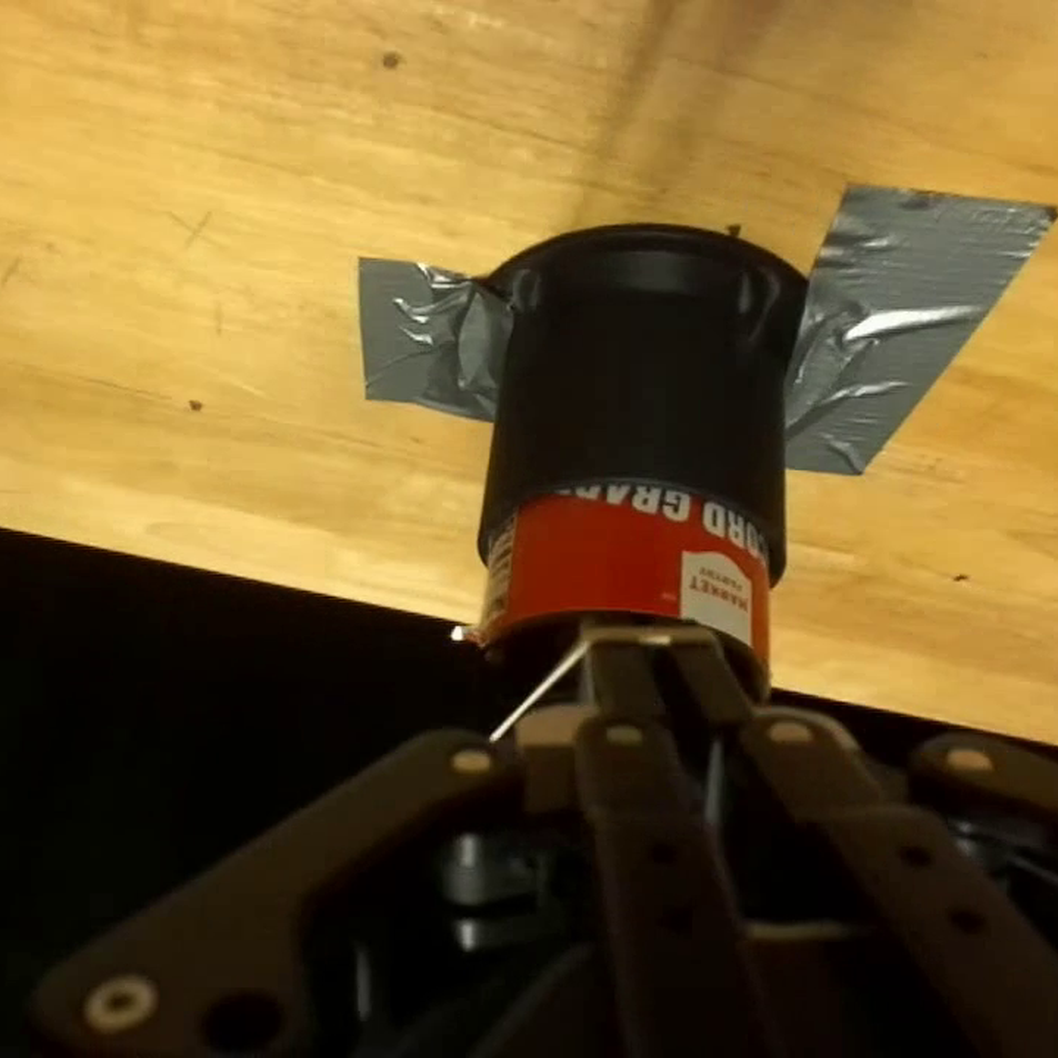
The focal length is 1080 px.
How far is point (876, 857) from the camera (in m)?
0.093
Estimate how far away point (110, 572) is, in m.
0.722
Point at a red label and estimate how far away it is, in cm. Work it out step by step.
Position in the image: (635, 548)
Endpoints: (489, 557), (768, 579)
Apparent size = √((768 − 489)² + (579 − 557)²) = 280 px
Actual size ≈ 6.7 cm
Depth = focal length × actual size / apparent size = 1080 × 6.7 / 280 = 25.8 cm
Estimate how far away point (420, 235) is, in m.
0.286
